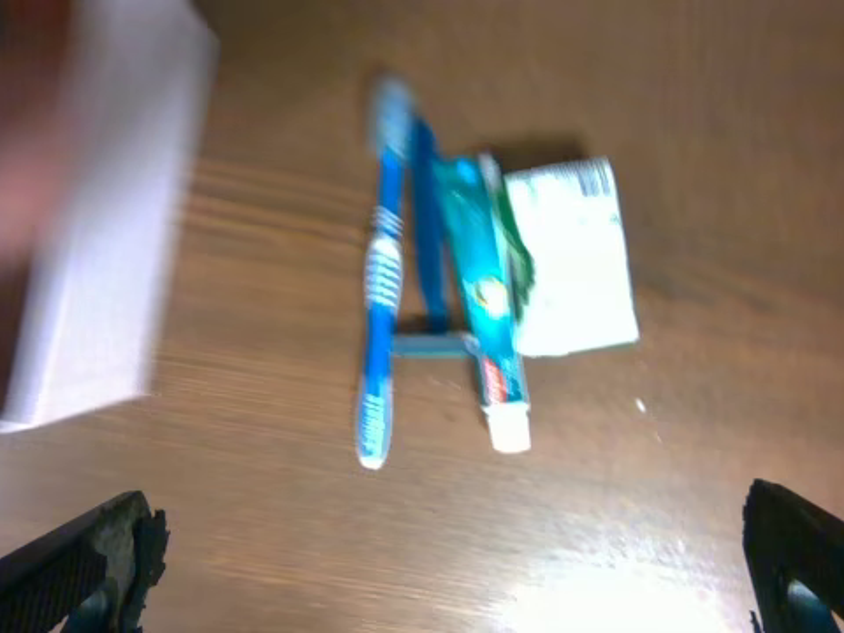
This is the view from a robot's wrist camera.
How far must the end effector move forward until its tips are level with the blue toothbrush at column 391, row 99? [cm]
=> The blue toothbrush at column 391, row 99 is 23.6 centimetres ahead.
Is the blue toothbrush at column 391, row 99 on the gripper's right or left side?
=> Left.
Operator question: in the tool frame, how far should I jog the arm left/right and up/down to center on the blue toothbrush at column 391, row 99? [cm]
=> Go 2.0 centimetres left and 5.1 centimetres up.
